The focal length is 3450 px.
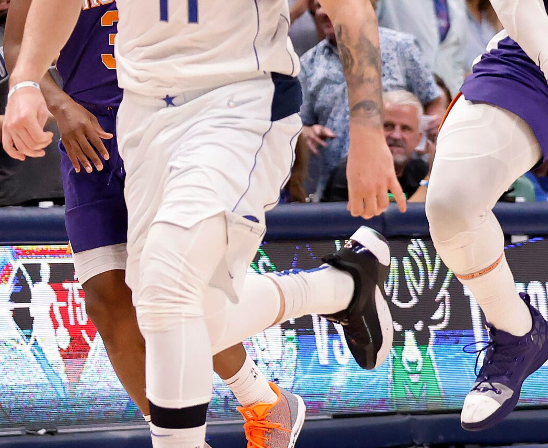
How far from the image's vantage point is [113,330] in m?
12.0

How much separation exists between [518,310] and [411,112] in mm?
7448

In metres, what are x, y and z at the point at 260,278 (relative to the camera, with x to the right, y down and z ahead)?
(-0.05, 0.18, 11.38)

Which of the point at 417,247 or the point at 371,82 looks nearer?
the point at 371,82

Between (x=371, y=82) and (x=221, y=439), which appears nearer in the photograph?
(x=371, y=82)

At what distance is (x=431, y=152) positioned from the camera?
2061cm

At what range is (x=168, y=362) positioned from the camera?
30.0ft

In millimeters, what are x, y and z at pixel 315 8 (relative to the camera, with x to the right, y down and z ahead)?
(264, -1367, 21817)

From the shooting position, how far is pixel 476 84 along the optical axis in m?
11.4

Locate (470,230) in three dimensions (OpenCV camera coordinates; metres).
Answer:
(0.63, 0.02, 11.04)

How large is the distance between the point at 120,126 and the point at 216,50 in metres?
0.53

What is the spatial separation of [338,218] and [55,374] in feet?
6.30

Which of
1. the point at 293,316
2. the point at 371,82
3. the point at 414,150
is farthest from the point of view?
the point at 414,150

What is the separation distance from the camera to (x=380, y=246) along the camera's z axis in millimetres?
12574

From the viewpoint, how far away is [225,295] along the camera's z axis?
9.83 meters

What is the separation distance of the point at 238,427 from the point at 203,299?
7.36m

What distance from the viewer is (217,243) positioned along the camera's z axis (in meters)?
9.29

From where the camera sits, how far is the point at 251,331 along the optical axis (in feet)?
36.1

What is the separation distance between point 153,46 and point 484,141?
1.59m

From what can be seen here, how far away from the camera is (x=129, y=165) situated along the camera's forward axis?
1003 cm

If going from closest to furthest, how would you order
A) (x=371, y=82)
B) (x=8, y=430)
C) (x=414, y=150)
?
1. (x=371, y=82)
2. (x=8, y=430)
3. (x=414, y=150)

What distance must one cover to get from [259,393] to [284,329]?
5237 mm

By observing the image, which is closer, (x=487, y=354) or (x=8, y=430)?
(x=487, y=354)
